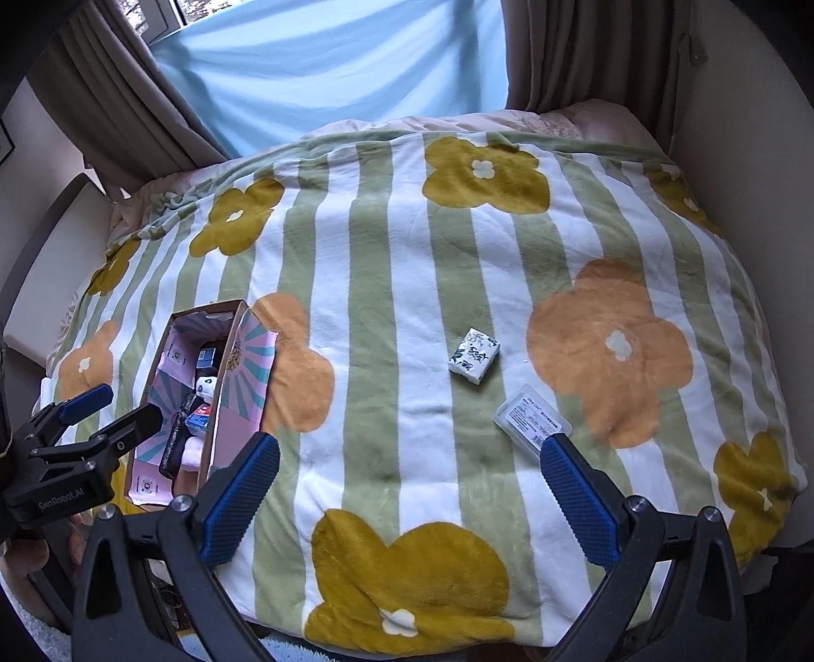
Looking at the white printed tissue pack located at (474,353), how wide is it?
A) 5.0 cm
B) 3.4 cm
A)

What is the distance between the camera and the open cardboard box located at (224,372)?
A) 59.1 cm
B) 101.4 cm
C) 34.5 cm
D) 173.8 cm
C)

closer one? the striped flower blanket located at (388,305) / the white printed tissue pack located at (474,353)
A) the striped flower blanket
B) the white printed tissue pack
B)

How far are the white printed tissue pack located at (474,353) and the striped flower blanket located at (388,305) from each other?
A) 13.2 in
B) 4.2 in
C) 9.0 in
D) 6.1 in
D)

